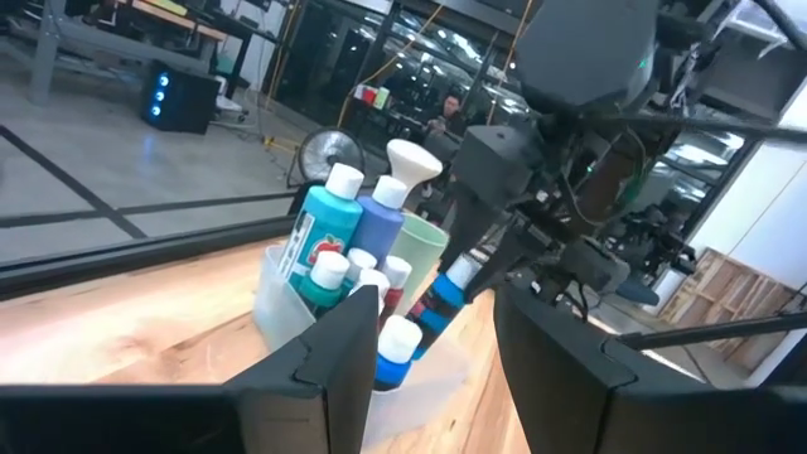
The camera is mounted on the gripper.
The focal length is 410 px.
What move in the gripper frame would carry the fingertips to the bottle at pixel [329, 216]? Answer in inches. left: 2.9 inches, then down: 1.9 inches, then forward: 8.7 inches
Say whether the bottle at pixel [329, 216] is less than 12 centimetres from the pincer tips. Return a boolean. false
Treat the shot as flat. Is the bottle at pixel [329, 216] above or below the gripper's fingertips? above
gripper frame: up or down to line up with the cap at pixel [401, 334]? down
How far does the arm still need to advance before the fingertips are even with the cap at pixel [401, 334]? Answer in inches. about 5.7 inches
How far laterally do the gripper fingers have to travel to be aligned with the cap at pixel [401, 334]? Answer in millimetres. left: 14 millimetres
